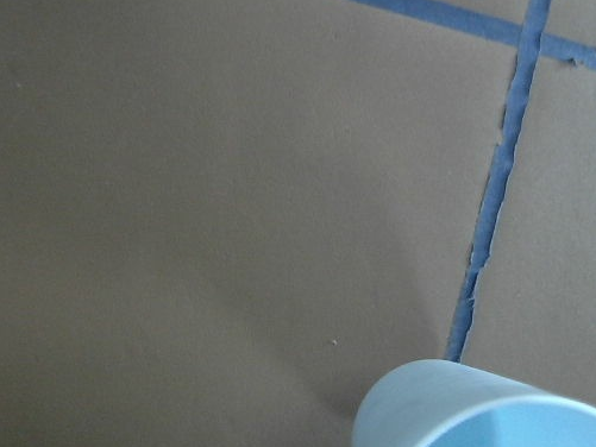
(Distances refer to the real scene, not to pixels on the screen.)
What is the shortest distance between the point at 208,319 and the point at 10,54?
0.416 ft

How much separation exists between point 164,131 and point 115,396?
0.107 meters

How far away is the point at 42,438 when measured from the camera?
0.733ft

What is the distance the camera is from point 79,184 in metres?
0.218

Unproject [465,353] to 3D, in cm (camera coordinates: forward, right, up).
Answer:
(23.6, 7.2, -5.6)

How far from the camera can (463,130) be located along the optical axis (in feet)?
0.748

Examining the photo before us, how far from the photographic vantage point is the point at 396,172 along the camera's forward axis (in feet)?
0.746

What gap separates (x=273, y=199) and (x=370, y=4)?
8.9 cm

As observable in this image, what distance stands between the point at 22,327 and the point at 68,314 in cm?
1.8

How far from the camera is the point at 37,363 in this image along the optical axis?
0.221 metres

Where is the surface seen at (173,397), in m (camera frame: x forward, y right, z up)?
(0.226, -0.050, -0.070)

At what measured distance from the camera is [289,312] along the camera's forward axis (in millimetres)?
228

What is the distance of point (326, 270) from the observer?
22.8 centimetres

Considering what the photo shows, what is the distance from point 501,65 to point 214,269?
14.6 centimetres

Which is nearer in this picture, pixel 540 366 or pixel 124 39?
pixel 124 39

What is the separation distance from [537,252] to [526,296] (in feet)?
0.064

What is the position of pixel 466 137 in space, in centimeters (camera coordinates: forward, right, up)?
(22.8, 7.1, 3.6)

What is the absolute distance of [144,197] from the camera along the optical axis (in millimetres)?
220

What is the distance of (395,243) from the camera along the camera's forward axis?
230mm
